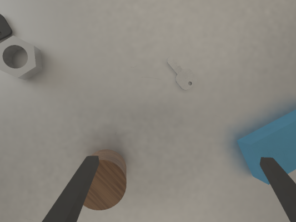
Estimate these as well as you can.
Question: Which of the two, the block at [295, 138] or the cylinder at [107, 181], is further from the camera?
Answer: The block

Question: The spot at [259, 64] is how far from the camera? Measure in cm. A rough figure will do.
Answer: 26 centimeters

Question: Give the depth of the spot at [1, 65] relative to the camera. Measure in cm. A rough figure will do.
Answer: 22 centimeters

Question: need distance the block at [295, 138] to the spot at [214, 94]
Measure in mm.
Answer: 91 millimeters

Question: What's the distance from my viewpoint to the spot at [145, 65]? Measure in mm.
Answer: 249 millimeters

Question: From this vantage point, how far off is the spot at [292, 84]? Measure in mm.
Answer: 264 millimeters

